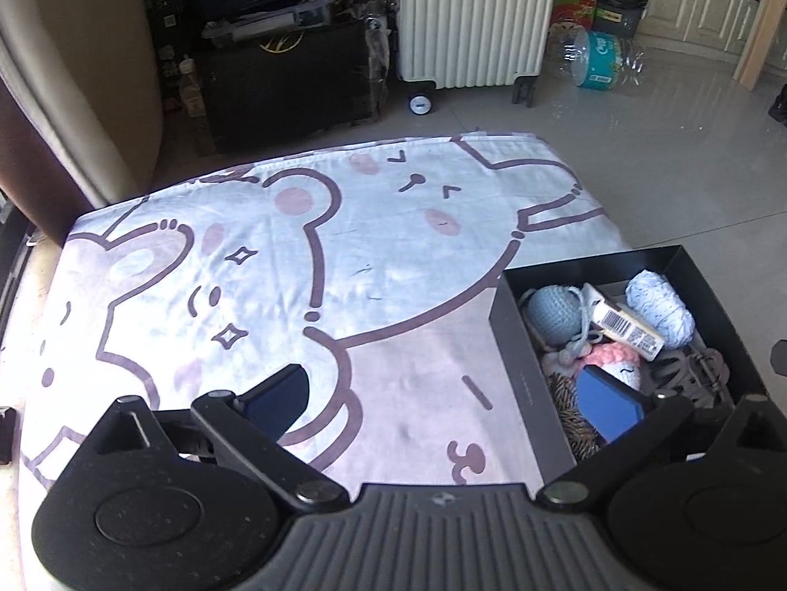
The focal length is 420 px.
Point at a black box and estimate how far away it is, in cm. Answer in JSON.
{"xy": [673, 263], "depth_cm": 38.0}
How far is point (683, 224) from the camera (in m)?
0.750
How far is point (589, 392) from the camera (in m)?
0.126
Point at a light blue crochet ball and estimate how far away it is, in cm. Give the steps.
Pixel: (554, 308)
Edges: (538, 289), (575, 335)
Apparent size = √((575 − 538)² + (335 − 289)²) = 59 px
True size ≈ 4.9 cm
Distance from the camera = focal length × true size / apparent size = 420 × 4.9 / 59 = 34.9 cm
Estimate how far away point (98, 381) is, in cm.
30.4
